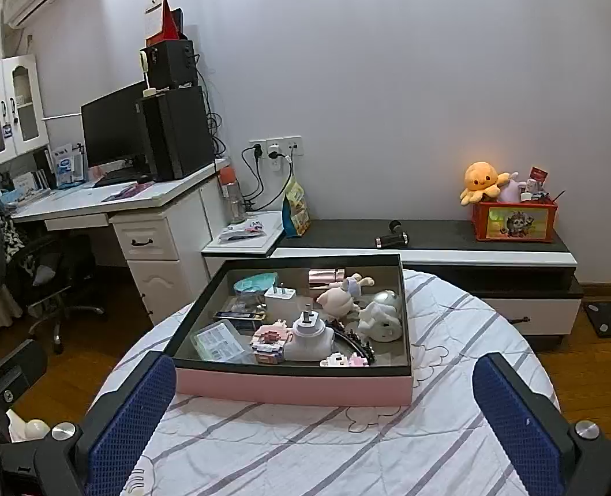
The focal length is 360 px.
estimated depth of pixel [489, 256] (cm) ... 114
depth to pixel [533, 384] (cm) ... 32
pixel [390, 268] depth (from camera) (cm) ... 52
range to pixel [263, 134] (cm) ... 154
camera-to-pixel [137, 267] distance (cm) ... 137
